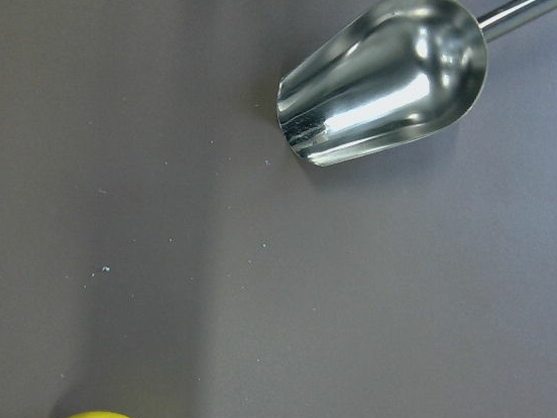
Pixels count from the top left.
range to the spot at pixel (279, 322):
35.2 cm
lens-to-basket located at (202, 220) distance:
basket not visible
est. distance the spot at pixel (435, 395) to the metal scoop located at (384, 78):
24.0 cm
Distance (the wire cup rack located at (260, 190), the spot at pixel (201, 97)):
no wire cup rack in view
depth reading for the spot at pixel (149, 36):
35.0 cm
